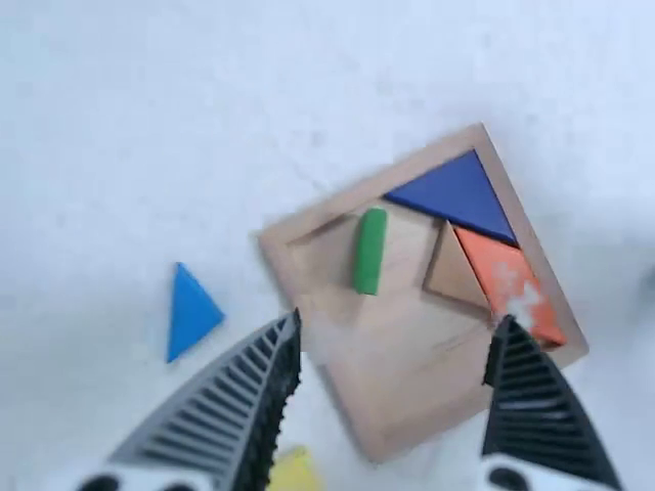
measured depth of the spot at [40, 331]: 0.220 metres
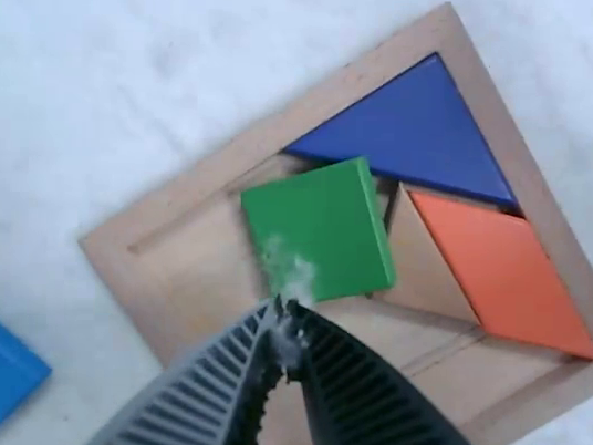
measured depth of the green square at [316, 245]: 0.139 metres
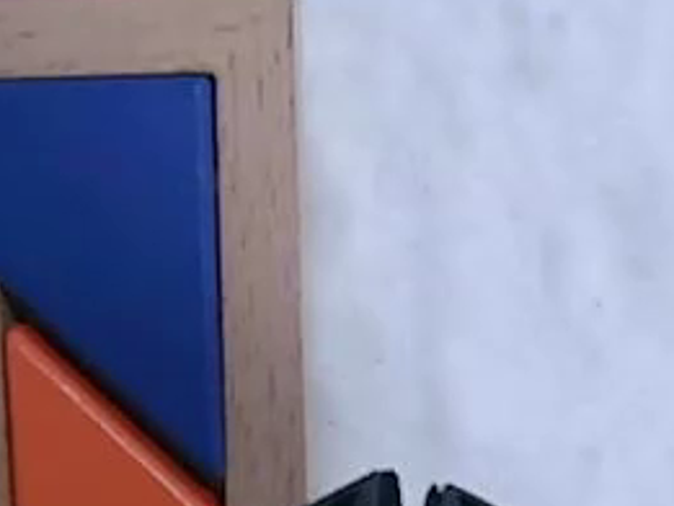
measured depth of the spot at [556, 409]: 0.146 metres
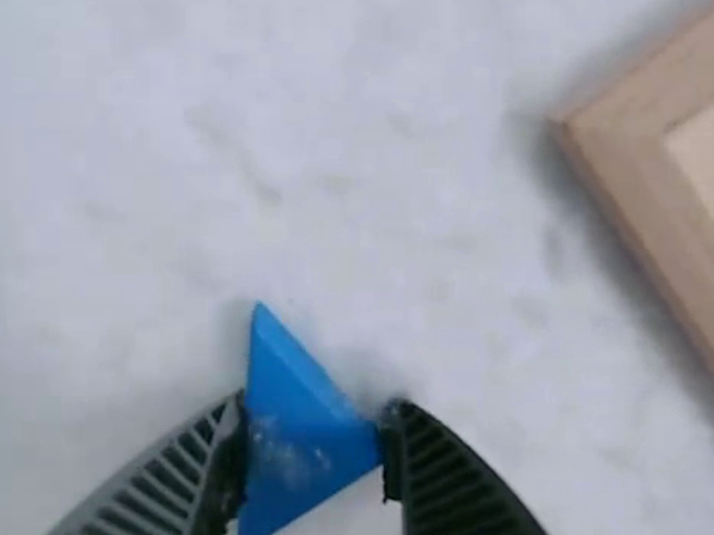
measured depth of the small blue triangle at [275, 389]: 0.110 metres
